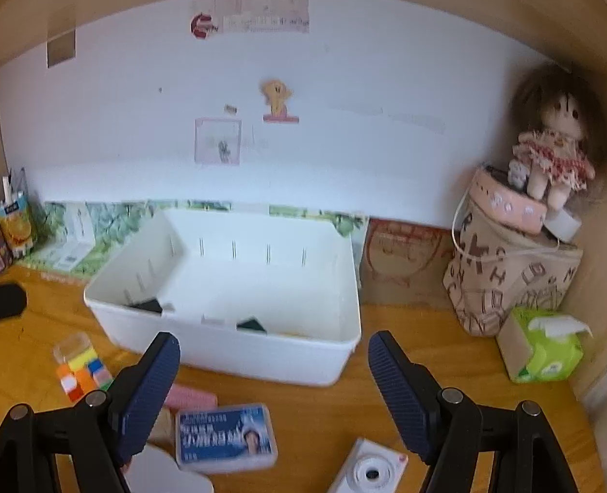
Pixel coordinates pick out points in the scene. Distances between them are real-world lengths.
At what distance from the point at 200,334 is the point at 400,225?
0.343 metres

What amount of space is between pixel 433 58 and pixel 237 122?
29.8 cm

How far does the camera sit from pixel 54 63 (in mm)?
320

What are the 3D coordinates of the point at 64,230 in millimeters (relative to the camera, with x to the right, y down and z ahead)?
(-519, -39, 502)

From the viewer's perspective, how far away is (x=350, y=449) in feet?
0.810

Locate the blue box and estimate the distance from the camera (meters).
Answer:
(227,439), 0.216 meters

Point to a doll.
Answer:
[555,146]

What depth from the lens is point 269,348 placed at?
0.271 metres

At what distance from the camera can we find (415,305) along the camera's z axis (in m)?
0.442

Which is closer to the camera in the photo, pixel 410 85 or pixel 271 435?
pixel 271 435

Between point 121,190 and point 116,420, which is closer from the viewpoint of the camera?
point 116,420

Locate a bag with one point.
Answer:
(509,277)

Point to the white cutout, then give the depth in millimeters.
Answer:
[169, 481], 180 millimeters

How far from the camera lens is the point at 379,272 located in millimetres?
508

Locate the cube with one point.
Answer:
(84,371)

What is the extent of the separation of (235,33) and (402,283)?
1.525ft

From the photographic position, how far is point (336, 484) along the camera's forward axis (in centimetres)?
19.8

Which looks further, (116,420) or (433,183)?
(433,183)

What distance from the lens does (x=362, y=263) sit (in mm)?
505

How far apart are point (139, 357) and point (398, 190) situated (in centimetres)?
43.1

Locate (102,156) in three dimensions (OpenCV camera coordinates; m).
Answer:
(-0.346, -0.163, 0.421)

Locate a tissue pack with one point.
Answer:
(543, 345)

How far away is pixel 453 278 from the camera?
1.522 ft
